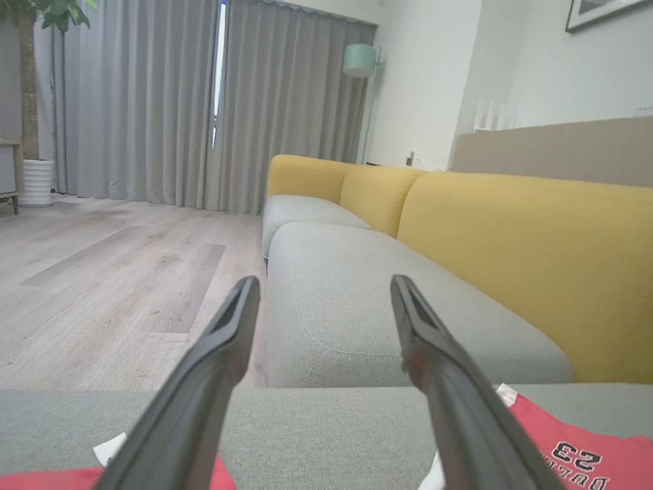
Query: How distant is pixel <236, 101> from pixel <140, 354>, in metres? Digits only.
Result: 2.89
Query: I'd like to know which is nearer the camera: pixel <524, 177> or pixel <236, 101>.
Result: pixel <524, 177>
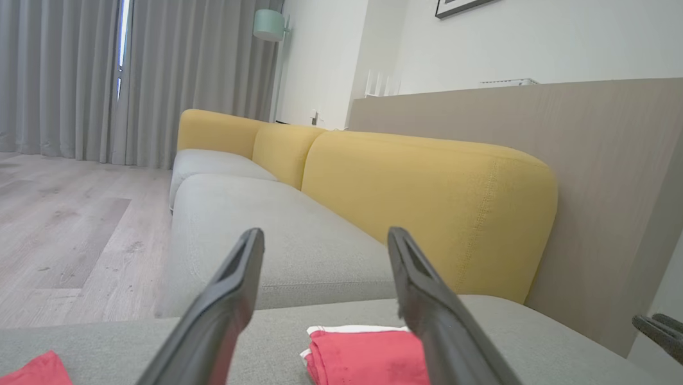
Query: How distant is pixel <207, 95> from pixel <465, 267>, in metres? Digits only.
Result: 3.22
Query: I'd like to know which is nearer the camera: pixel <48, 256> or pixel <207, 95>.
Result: pixel <48, 256>
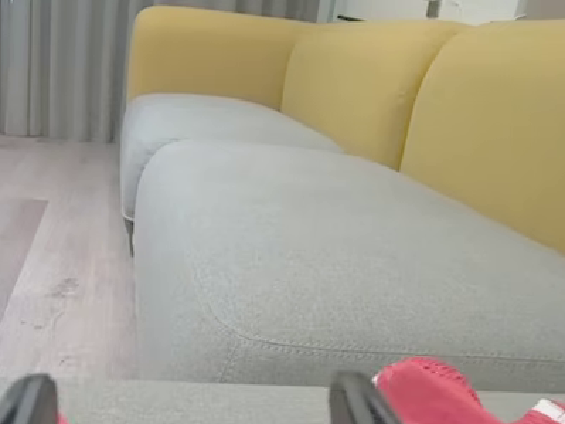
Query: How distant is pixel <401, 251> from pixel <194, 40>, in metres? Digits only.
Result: 2.10
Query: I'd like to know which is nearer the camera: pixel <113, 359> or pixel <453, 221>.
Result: pixel <453, 221>
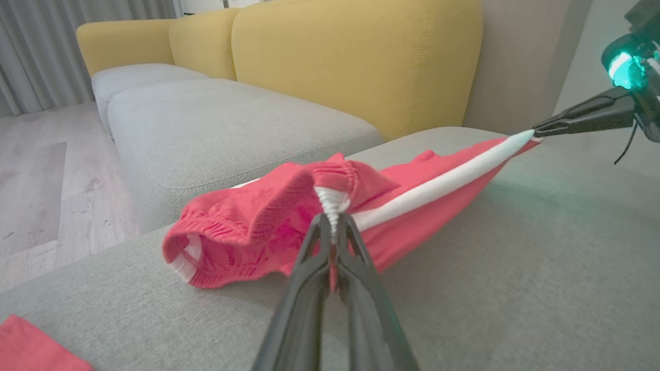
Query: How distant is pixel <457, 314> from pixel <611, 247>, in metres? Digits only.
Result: 0.21
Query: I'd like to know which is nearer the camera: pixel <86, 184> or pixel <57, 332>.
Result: pixel <57, 332>
